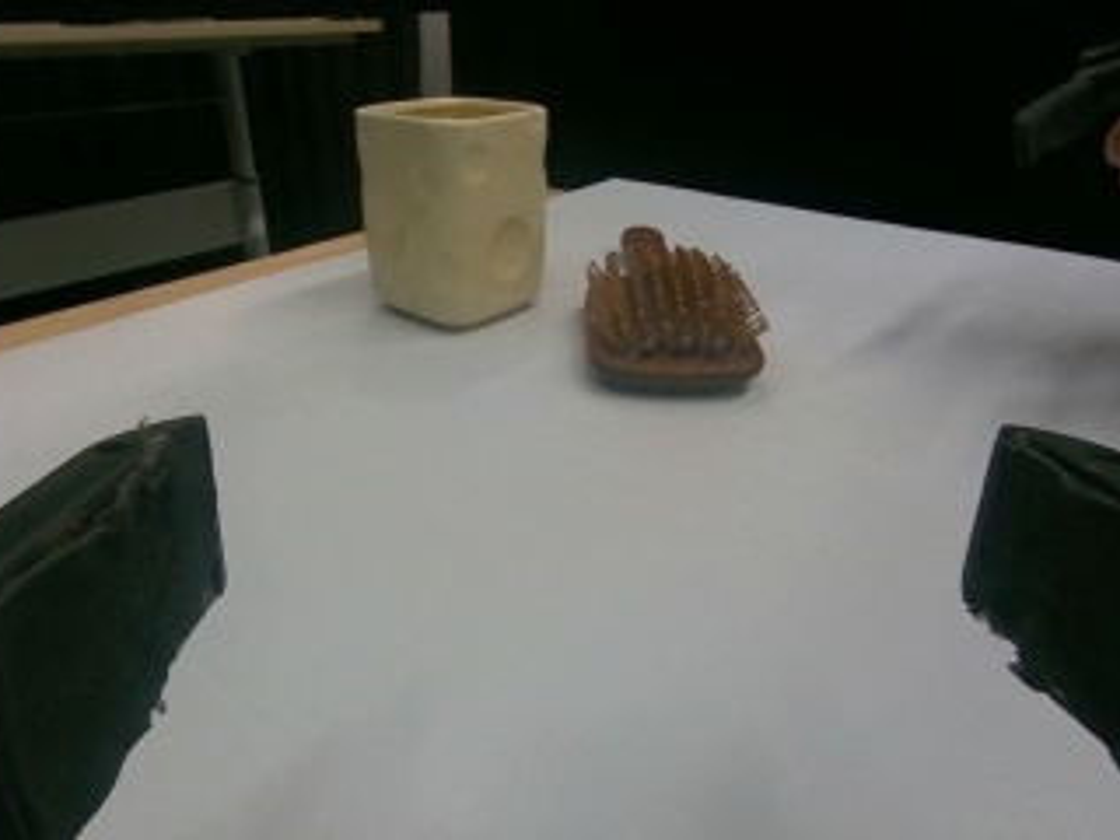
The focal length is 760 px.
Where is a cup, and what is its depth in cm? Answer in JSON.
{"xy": [453, 148], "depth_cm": 36.5}
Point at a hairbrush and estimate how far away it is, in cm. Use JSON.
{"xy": [673, 316], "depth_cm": 35.5}
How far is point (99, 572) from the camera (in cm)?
6.7
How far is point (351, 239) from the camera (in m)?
0.650
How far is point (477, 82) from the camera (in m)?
1.435
